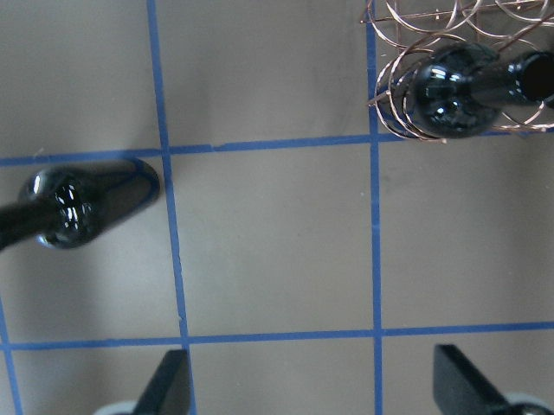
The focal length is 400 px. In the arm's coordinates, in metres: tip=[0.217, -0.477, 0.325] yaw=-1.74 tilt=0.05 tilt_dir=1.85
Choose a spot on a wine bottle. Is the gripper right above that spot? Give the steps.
Wine bottle: pixel (67, 203)
Going straight down, the gripper lands at: (301, 225)
Gap right in the picture ~ -0.186 m
Gap up in the picture ~ 0.045 m
Picture right, in the arm's axes = (cos(yaw), sin(yaw)) = (cos(-1.74), sin(-1.74)) = (-0.168, -0.986)
Picture up, in the arm's axes = (-sin(yaw), cos(yaw)) = (0.986, -0.168)
Move = gap right * picture right + gap up * picture up = -0.186 * (-0.168, -0.986) + 0.045 * (0.986, -0.168) = (0.076, 0.176) m
New position = tip + move = (0.217, -0.477) + (0.076, 0.176) = (0.293, -0.301) m
Distance to move = sqrt(0.076**2 + 0.176**2) = 0.192 m
Lined up (within 0.02 m)? 0.192 >= 0.02, so no
